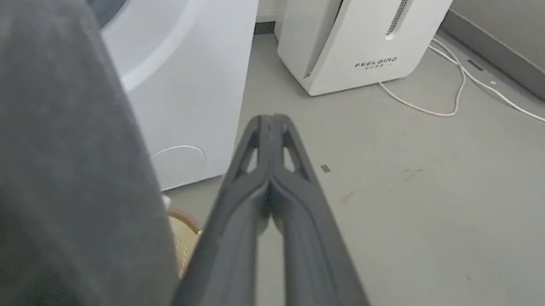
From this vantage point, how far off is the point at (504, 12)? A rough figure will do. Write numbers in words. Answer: one thousand one hundred thirty-five millimetres
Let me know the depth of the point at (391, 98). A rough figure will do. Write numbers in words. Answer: one thousand twenty-seven millimetres
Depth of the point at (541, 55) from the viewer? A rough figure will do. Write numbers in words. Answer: one thousand eighty millimetres
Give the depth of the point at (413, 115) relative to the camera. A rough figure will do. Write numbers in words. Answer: nine hundred ninety-two millimetres
